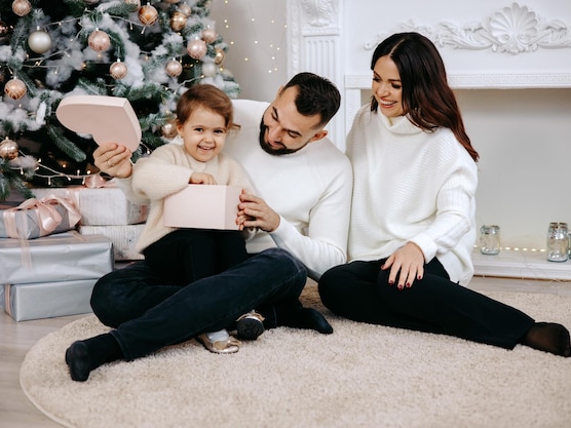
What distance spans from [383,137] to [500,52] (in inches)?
36.5

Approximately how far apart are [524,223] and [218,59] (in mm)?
1427

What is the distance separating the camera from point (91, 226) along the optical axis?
8.18ft

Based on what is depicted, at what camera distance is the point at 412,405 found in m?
1.35

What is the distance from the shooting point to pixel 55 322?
79.3 inches

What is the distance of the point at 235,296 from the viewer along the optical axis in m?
1.62

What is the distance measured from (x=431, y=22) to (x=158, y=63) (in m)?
1.03

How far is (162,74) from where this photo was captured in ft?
8.79

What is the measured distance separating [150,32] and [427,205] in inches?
55.1

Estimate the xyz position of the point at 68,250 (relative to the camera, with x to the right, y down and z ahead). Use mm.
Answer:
(-623, 106, 2093)

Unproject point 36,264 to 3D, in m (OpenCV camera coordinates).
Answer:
(-0.70, 0.14, 2.06)

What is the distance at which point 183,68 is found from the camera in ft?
9.34

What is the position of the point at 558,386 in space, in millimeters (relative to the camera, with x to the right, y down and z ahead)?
(544, 344, 1443)

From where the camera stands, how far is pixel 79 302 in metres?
2.11

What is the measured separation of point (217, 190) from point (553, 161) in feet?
5.76

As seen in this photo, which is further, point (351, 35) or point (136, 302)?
point (351, 35)

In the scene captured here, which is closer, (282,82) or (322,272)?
(322,272)

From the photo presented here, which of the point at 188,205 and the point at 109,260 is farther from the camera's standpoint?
the point at 109,260

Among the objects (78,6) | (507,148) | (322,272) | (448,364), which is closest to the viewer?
(448,364)

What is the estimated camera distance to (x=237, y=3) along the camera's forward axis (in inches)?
130

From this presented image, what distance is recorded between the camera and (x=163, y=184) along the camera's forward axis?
174 cm

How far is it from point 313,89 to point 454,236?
510mm

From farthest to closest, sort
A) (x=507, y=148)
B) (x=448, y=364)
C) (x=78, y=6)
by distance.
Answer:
(x=507, y=148) > (x=78, y=6) > (x=448, y=364)
